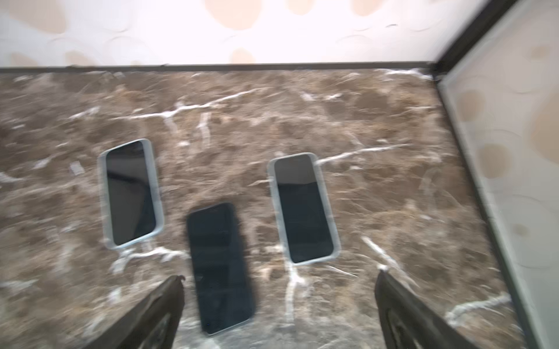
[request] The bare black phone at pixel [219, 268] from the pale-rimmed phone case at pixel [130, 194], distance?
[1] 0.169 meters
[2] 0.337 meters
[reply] 1
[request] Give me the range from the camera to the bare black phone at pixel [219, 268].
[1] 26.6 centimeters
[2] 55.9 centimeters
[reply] 1
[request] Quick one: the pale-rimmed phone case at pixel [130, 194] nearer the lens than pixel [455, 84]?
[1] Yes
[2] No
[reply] 1
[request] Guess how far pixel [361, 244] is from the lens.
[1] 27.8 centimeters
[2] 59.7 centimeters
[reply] 1
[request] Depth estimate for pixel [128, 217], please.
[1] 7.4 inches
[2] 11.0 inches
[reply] 2
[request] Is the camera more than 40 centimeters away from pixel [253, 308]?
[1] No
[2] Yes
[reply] 1
